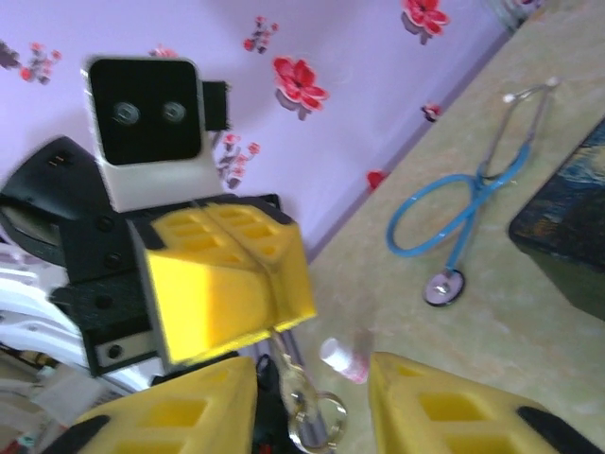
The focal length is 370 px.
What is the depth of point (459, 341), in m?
0.33
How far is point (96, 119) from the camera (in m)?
0.14
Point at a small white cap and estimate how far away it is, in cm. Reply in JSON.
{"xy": [335, 355], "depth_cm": 37.0}
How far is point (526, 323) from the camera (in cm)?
29.0
